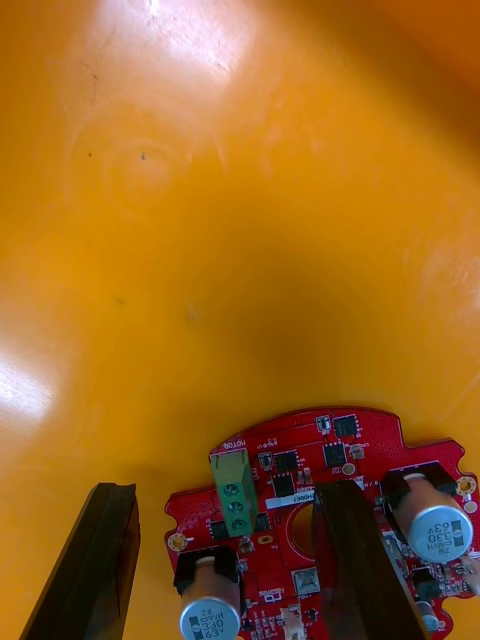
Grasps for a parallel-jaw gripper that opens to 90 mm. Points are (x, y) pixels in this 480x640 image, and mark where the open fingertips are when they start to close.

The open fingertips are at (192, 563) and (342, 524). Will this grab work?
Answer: No

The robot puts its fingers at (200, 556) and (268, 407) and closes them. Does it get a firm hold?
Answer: No

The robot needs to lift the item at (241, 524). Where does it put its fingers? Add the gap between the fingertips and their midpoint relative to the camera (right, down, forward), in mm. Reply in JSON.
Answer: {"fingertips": [[183, 500], [291, 464]], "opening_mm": 32, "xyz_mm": [2, 48, 108]}

